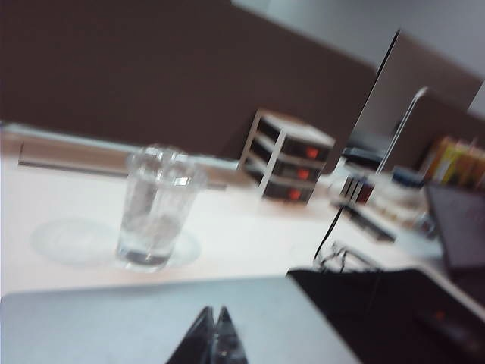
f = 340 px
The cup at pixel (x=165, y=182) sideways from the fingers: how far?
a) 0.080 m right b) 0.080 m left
b) 0.080 m left
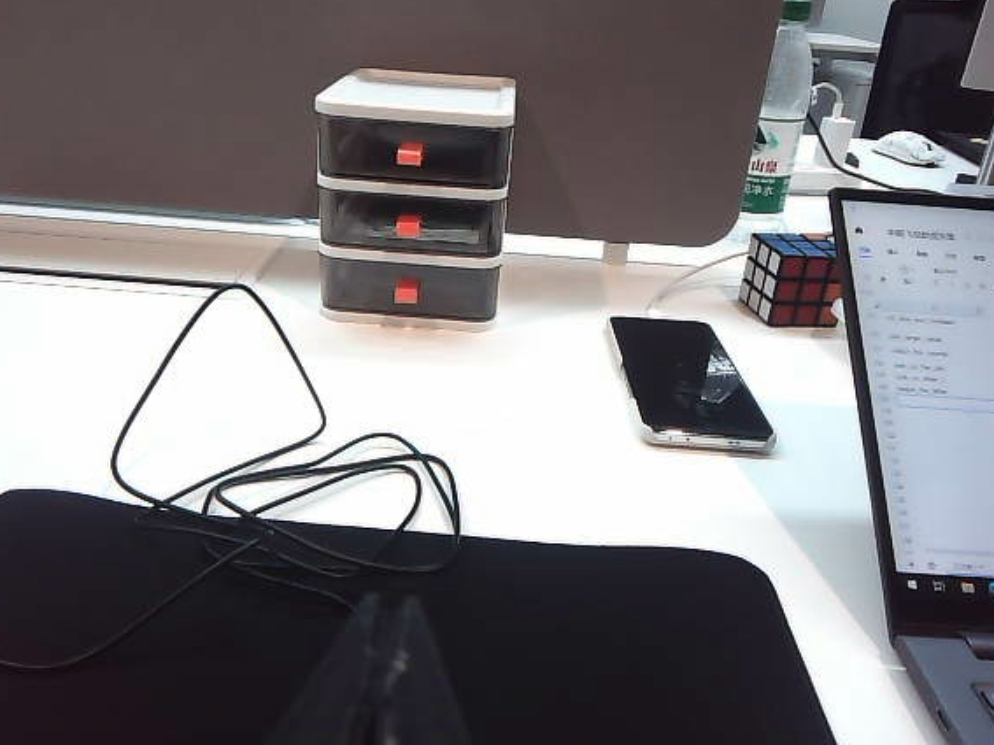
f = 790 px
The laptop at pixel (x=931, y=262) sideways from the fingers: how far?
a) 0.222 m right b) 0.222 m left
a) 0.222 m right
